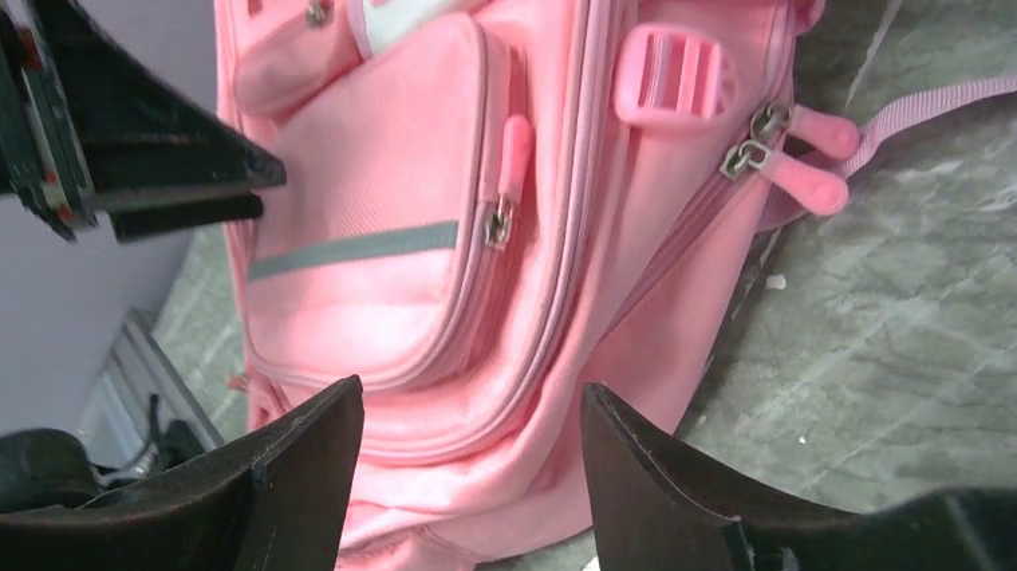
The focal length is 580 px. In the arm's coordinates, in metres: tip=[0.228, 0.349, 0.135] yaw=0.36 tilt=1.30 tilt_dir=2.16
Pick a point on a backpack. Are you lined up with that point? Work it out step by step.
Backpack: at (487, 260)
Going straight down, the gripper lands at: (666, 442)
Offset right in the image ~ -0.017 m
Offset up in the image ~ 0.052 m
Image right, in the arm's axes = (cos(yaw), sin(yaw)) = (cos(0.36), sin(0.36)) = (0.936, 0.352)
Image up, in the arm's axes = (-sin(yaw), cos(yaw)) = (-0.352, 0.936)
Move = offset right * image right + offset up * image up = -0.017 * (0.936, 0.352) + 0.052 * (-0.352, 0.936) = (-0.034, 0.043) m
Goal = tip + move = (0.228, 0.349) + (-0.034, 0.043) = (0.194, 0.392) m
Length of the move = sqrt((-0.034)**2 + 0.043**2) = 0.055 m
Lined up (within 0.02 m)? 0.055 >= 0.02, so no
